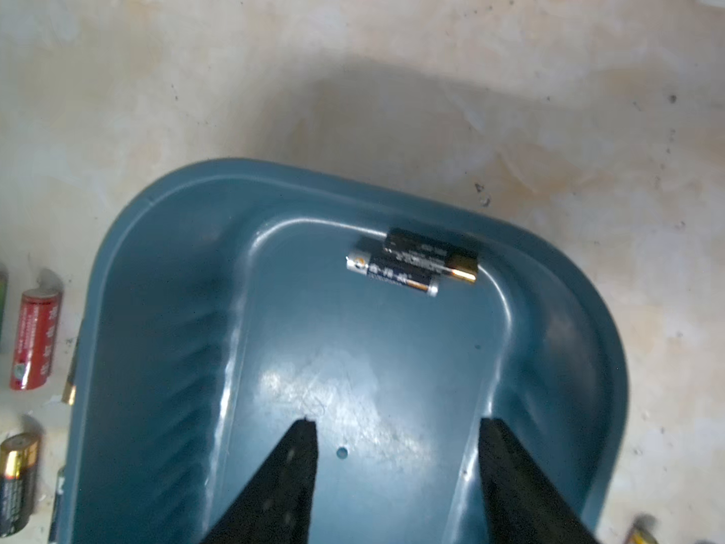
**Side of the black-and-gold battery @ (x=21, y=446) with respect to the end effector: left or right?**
Left.

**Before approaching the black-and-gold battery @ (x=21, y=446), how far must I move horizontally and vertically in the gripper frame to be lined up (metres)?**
Left: 0.196 m and down: 0.083 m.

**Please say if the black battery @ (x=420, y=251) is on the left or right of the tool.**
Right.

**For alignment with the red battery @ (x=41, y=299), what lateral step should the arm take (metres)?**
Left: 0.174 m.

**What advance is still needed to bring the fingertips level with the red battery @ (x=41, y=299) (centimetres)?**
7.8 cm.

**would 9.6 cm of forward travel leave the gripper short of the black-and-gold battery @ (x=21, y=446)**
No.

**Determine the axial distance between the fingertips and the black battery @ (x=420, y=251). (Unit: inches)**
2.8 in.

